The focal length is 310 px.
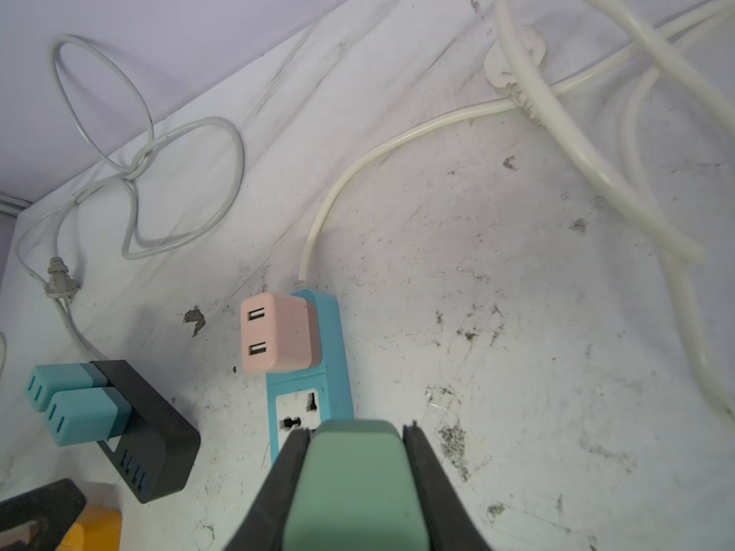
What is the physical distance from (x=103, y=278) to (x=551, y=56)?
0.52m

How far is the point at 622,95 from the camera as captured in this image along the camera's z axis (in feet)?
0.63

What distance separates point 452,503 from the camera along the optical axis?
0.220 feet

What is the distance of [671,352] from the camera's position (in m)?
0.16

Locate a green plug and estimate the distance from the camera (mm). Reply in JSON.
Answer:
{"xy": [356, 486], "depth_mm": 65}

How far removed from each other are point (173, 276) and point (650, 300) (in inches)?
15.47

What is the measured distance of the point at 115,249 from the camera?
0.39 m

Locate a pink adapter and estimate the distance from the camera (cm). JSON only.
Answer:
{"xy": [279, 334], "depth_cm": 16.8}

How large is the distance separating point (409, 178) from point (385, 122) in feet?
0.19

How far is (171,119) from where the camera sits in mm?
399

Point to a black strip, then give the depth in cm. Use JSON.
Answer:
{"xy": [156, 443], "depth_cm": 24.5}

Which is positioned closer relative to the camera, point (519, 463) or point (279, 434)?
point (519, 463)

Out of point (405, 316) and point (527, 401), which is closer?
point (527, 401)

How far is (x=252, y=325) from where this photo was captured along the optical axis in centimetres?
17.2

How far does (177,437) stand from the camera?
0.25m

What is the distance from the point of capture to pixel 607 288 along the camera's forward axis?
0.578 ft

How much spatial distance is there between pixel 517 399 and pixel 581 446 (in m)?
0.03

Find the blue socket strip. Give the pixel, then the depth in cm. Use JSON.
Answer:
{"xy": [340, 344], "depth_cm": 22.6}

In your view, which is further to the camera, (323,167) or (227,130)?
(227,130)

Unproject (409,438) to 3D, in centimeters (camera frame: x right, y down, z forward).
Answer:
(1.1, 4.2, 8.8)

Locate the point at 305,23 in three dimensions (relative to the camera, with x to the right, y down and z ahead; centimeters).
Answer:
(-6.9, -26.2, 33.3)
